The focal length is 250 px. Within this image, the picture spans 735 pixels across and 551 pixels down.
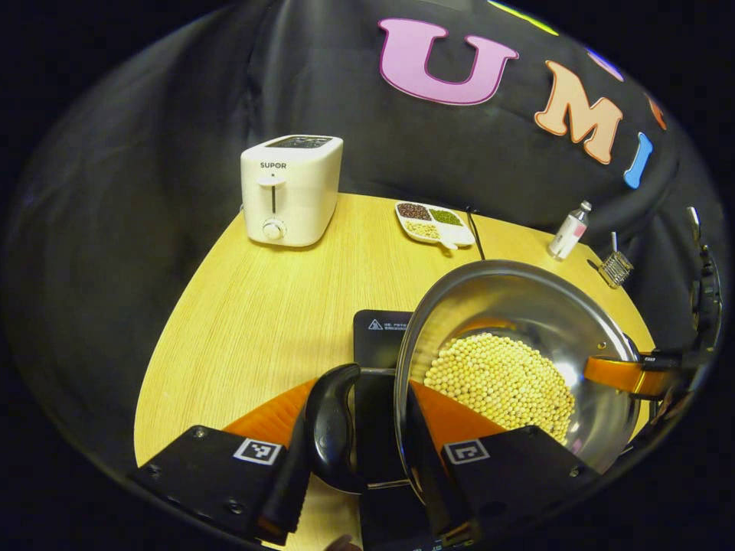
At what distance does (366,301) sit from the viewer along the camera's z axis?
0.307 m

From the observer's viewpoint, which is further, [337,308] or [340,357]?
[337,308]

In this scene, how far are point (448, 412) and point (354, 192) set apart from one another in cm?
60.6

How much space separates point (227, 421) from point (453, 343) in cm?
22.2

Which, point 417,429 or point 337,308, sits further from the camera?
point 337,308

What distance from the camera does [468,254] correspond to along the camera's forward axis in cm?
43.0

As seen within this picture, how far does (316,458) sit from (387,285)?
0.277m

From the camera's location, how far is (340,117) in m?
0.452

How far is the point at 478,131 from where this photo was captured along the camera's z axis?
0.444 metres

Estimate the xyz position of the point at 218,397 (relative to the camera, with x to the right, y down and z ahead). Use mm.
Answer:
(-142, 132, 174)

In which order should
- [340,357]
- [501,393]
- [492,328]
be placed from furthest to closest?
[340,357], [492,328], [501,393]

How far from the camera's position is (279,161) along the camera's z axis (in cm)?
25.5

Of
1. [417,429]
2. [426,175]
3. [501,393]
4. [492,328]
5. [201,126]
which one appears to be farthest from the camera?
[426,175]

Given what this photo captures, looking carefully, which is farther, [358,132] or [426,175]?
[426,175]

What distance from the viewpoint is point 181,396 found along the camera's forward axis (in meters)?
0.160

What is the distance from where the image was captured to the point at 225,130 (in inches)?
14.14

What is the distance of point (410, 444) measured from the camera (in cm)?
7.7

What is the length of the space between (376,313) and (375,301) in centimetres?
7.4

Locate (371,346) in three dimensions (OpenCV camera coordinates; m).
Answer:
(0.004, 0.070, 0.205)

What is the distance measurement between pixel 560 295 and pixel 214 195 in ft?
1.975

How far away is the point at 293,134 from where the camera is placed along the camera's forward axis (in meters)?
0.467

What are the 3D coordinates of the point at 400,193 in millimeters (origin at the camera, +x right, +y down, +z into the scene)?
(87, -243, 599)

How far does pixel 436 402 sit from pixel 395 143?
585 millimetres
